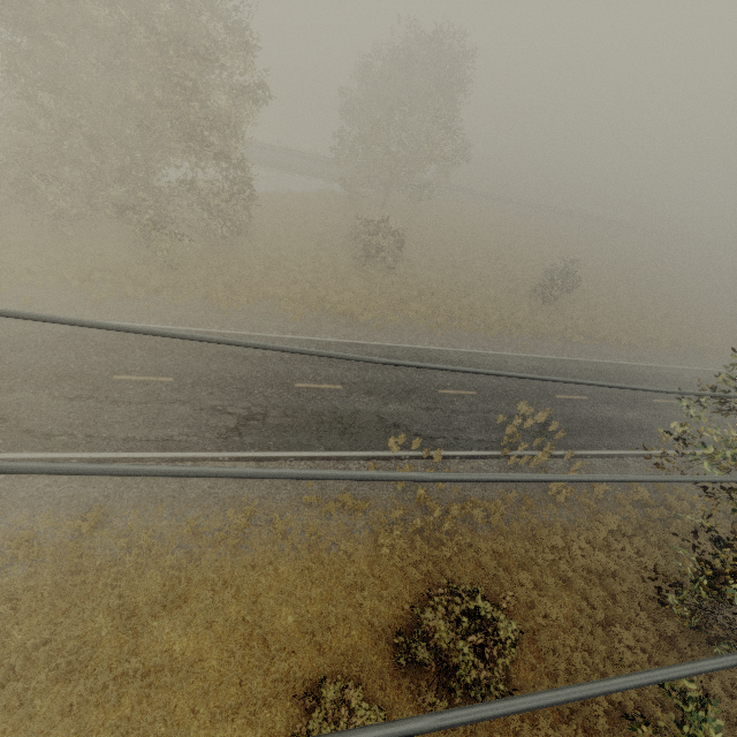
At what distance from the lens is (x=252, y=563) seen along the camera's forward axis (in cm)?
1173

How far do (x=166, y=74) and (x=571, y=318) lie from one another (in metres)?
29.7

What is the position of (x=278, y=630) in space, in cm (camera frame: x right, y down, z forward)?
(-269, 779, 1095)

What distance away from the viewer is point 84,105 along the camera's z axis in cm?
1772

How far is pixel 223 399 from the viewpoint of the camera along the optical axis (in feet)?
51.8

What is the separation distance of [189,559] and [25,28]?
67.9 ft

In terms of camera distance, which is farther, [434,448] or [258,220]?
[258,220]

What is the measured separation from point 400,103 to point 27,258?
2561 centimetres

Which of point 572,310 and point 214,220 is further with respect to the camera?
point 572,310

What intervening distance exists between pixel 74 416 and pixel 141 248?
43.2 feet

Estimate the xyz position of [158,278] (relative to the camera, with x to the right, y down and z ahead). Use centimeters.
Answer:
(-1177, -506, 2064)

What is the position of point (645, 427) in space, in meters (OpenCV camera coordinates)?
(15.89, 3.40, 21.14)

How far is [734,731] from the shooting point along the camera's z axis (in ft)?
37.8

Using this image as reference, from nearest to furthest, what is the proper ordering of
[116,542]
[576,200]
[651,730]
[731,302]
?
[651,730], [116,542], [731,302], [576,200]

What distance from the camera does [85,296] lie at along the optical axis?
18625 millimetres

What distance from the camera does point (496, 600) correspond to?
12.5 metres

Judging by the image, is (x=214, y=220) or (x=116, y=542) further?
(x=214, y=220)

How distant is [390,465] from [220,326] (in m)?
11.4

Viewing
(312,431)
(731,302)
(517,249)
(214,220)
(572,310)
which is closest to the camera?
(312,431)

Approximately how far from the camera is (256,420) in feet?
50.6

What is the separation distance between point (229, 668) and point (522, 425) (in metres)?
15.6

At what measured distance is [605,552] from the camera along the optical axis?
1490 centimetres

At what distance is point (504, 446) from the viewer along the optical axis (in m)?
17.7
